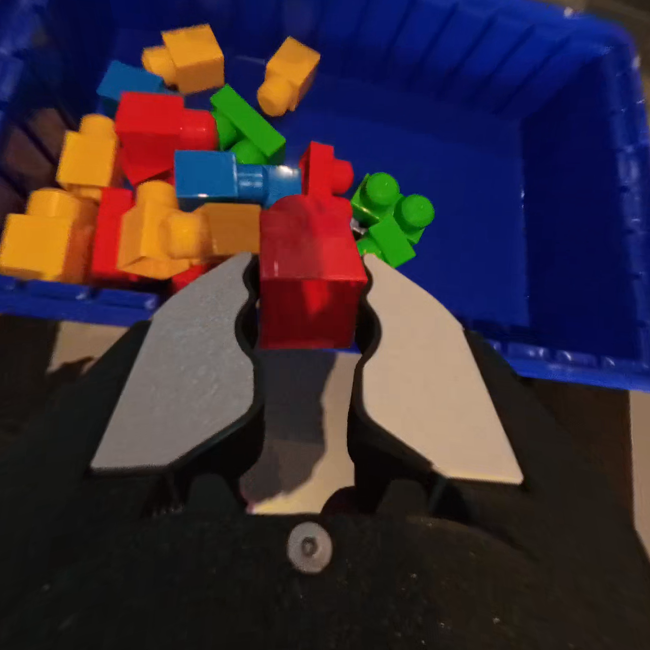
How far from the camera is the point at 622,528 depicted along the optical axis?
0.063 meters

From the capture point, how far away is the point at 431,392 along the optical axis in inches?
3.19

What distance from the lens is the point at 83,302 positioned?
0.171 metres

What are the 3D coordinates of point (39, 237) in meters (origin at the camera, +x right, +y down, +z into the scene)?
(-0.156, -0.049, 0.196)

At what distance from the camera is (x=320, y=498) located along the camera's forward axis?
0.283 m

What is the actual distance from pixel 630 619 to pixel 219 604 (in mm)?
51

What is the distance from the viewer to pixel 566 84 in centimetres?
31.6

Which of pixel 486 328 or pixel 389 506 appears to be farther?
pixel 486 328

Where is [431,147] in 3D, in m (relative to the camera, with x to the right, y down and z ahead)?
(0.099, -0.165, 0.337)

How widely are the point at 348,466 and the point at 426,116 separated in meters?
0.312

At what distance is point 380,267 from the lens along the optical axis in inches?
4.65

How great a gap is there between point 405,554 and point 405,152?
0.340 metres

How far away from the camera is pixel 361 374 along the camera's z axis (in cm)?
8.3

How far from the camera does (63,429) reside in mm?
68

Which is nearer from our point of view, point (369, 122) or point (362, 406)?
point (362, 406)

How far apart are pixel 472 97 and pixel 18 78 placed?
35.1cm

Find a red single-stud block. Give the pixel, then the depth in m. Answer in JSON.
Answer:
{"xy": [309, 284], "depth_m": 0.110}

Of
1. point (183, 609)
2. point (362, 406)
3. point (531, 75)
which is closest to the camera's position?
point (183, 609)

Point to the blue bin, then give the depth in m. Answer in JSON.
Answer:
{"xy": [588, 147], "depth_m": 0.296}
